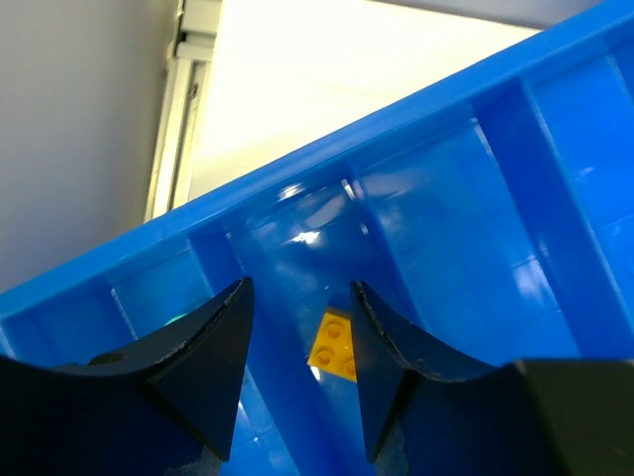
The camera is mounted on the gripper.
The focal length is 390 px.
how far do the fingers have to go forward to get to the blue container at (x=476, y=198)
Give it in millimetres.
Something like 80 mm.
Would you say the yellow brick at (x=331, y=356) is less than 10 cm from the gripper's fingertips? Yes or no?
yes
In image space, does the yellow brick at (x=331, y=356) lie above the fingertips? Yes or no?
No.
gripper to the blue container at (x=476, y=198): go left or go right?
The answer is right.
